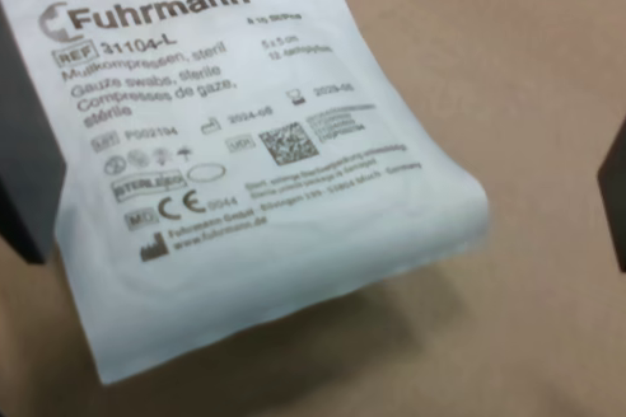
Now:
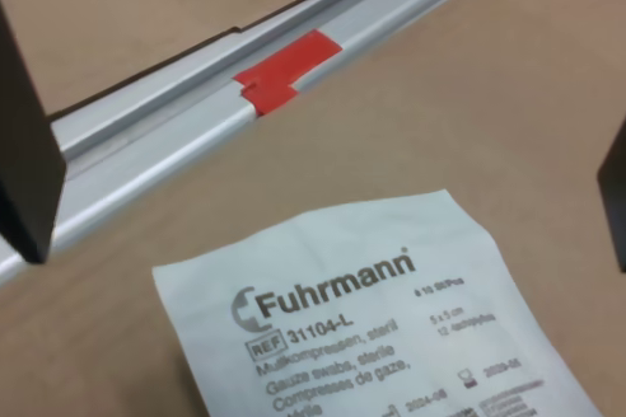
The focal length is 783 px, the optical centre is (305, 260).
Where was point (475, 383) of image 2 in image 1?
[303, 101]
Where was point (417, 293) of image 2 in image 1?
[250, 21]
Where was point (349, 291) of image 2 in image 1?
[175, 15]
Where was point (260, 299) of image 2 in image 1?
[72, 13]
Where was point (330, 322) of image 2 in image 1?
[151, 41]
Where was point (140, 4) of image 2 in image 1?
out of view
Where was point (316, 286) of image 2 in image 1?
[138, 8]
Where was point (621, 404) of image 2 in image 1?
hidden
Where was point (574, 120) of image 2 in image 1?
out of view
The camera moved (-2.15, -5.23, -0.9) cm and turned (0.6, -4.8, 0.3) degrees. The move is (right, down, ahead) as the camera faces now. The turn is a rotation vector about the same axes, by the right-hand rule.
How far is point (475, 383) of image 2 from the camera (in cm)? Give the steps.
Match in image 1: (303, 101)
Lens distortion: small
Corrected for the turn = (303, 101) rotated by (-0.6, 4.8, -0.3) degrees = (368, 109)
Parallax in y = 109 - 383 = -274 px
Pixels from centre = 109 - 260 = -151 px
Depth = (focal length * move down - pixels from centre * move ahead) / parallax = (783 * (-5.23) - (-151) * (-0.9)) / (-274) = (-4095.09 - 135.9) / (-274) = -4230.99 / (-274) = 15.4 cm
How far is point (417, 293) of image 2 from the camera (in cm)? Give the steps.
Match in image 1: (250, 21)
Lens distortion: small
Corrected for the turn = (250, 21) rotated by (-0.6, 4.8, -0.3) degrees = (315, 31)
Parallax in y = 31 - 293 = -262 px
Pixels from centre = 31 - 260 = -229 px
Depth = (focal length * move down - pixels from centre * move ahead) / parallax = (783 * (-5.23) - (-229) * (-0.9)) / (-262) = (-4095.09 - 206.1) / (-262) = -4301.19 / (-262) = 16.4 cm
